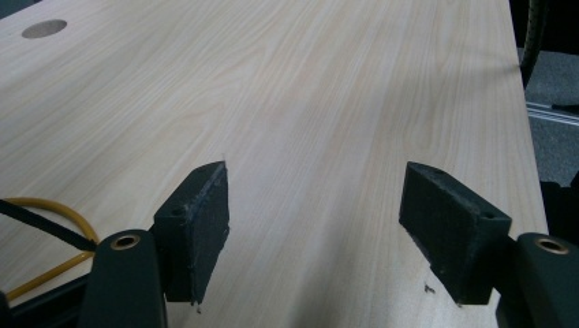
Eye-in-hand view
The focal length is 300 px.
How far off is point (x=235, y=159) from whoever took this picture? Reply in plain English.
The distance from the camera to point (x=235, y=159) is 20.8 cm.

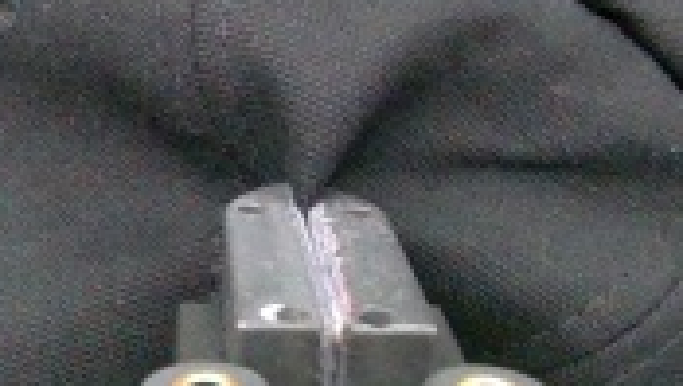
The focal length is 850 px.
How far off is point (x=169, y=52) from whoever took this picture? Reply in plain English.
The distance from the camera to point (x=169, y=52) is 9.8 cm.

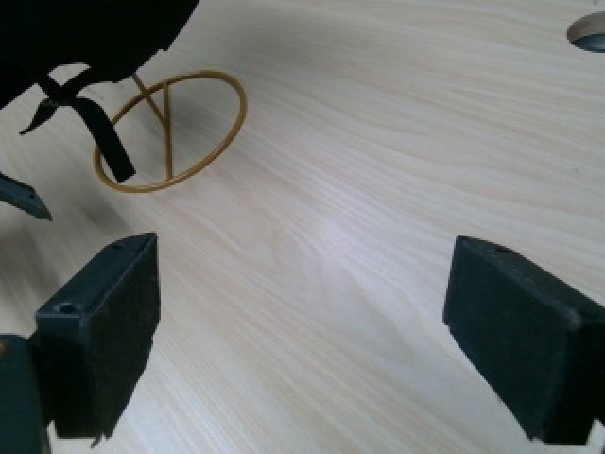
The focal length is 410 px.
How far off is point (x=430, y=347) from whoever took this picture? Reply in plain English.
The distance from the camera to point (x=430, y=347) is 21.7 cm.

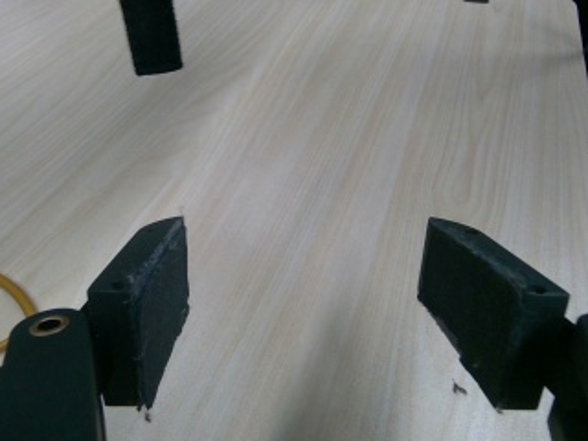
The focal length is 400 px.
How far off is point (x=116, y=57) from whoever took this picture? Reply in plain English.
The distance from the camera to point (x=116, y=57) is 32.6 cm.

